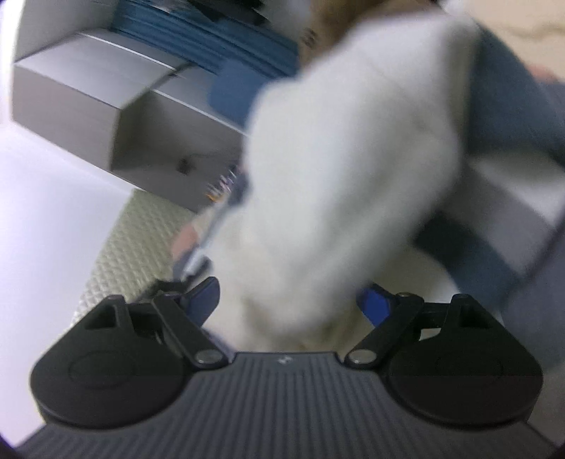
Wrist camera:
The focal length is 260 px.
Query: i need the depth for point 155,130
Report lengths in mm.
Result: 1679 mm
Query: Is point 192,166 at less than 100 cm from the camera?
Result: No
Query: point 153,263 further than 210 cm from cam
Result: No
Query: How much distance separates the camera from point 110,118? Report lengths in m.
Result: 1.199 m
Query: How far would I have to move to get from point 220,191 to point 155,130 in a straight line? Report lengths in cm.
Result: 69.1 cm
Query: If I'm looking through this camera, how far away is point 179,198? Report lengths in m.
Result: 1.707 m
